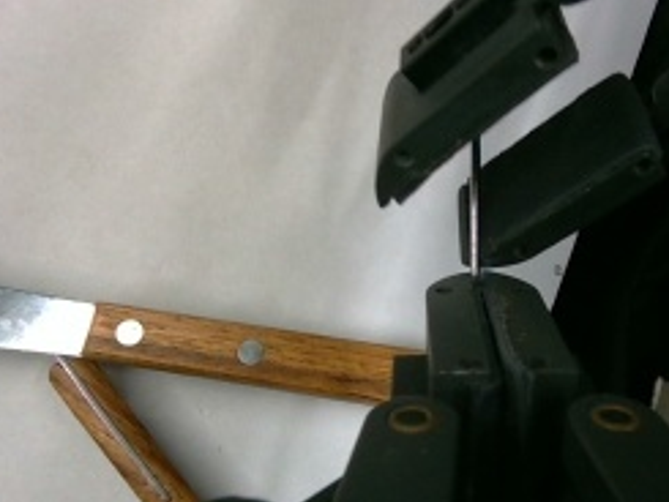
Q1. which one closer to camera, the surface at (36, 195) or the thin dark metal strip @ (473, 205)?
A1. The thin dark metal strip @ (473, 205).

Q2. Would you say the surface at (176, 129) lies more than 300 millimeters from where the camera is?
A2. No.

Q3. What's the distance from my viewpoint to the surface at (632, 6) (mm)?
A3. About 178 millimeters.

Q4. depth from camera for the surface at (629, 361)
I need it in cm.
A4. About 21.0 centimeters.

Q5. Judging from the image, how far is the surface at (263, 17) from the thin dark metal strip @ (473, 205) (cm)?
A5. About 9.2 centimeters.

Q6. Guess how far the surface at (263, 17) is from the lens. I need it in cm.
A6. About 17.6 centimeters.

